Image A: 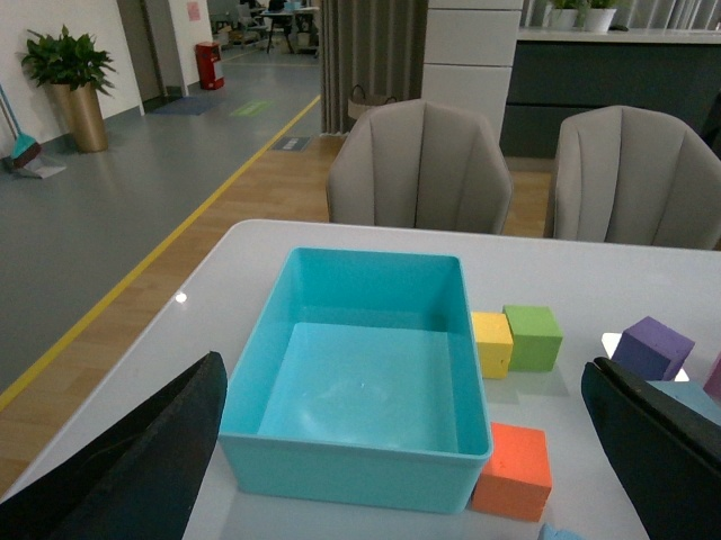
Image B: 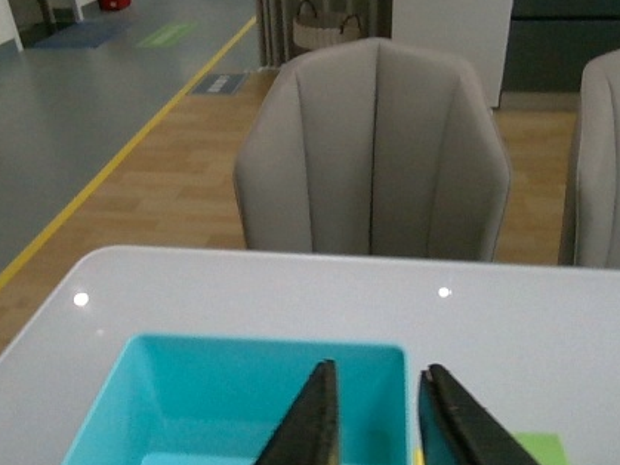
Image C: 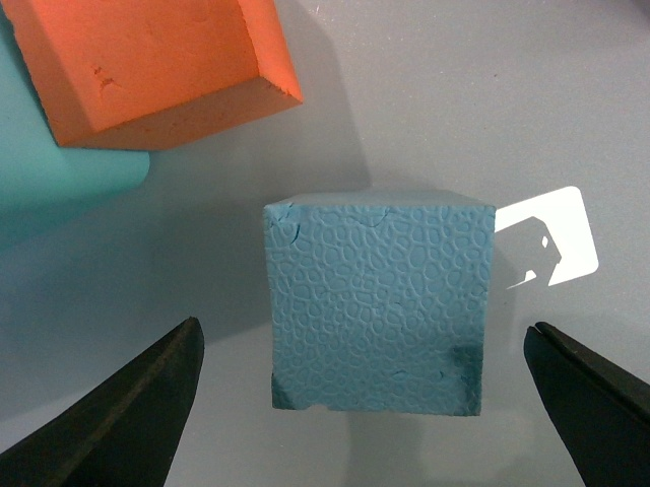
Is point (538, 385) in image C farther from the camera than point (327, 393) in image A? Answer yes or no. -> No
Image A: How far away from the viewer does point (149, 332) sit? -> 65.0 centimetres
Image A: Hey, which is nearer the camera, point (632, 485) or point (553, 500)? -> Point (632, 485)
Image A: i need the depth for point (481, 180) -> 99.6 centimetres
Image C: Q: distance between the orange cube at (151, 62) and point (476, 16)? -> 11.8 centimetres
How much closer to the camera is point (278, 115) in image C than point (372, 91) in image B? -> 79.5 centimetres
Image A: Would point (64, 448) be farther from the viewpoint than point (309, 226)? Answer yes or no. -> No
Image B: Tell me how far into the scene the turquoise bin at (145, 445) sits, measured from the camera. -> 51.9 centimetres
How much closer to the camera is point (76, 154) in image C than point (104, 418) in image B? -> 33.1 centimetres
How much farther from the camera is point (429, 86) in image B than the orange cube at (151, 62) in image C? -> 82.9 centimetres
